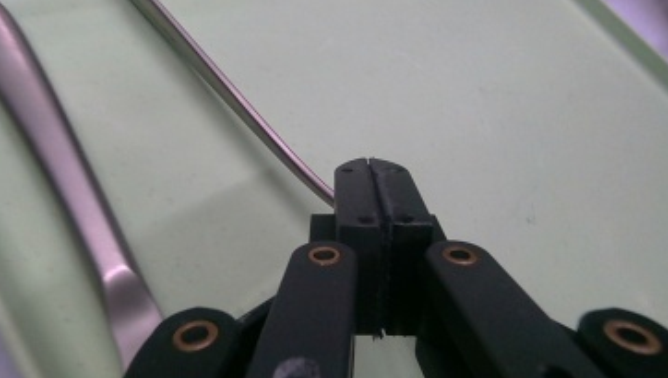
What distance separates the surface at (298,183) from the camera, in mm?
Around 139 millimeters.

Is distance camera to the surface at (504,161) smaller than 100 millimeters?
No.

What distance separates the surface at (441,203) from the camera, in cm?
Around 16.1 centimeters.

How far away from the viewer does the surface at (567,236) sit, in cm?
Around 18.2 centimeters.

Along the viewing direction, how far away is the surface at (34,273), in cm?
Around 9.6 centimeters.

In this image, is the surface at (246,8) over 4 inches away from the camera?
Yes.

